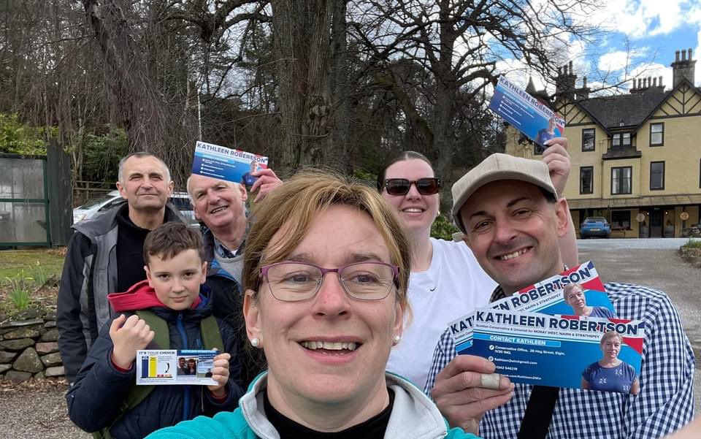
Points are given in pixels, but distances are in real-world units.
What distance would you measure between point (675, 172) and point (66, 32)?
41.0m

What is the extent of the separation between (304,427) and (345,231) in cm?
58

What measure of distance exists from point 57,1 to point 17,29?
0.47 metres

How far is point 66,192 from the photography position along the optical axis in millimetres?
11156

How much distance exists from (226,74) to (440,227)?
4.38 meters

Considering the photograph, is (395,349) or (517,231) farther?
(395,349)

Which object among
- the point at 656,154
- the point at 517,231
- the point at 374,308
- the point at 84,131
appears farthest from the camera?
the point at 656,154

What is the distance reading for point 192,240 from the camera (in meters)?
2.58

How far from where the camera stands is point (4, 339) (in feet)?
17.8

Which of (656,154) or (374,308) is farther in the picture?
(656,154)

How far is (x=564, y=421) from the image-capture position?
5.07 ft

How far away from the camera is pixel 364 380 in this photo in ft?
4.47

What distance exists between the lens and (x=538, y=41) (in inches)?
368

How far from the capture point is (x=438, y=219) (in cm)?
908

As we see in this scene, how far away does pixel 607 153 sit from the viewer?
3769 cm

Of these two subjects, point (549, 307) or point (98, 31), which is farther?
point (98, 31)

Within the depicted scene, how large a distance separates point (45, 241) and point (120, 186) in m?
10.3

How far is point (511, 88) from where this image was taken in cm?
250

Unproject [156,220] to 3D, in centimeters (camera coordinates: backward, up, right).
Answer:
(-314, 0, -125)

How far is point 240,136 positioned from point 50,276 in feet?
11.1

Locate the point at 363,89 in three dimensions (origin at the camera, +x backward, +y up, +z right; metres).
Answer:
(-9.83, 2.62, 0.26)

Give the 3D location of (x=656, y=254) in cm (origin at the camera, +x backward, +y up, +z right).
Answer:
(-1816, -131, 1143)

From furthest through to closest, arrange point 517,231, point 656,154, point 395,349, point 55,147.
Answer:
point 656,154
point 55,147
point 395,349
point 517,231
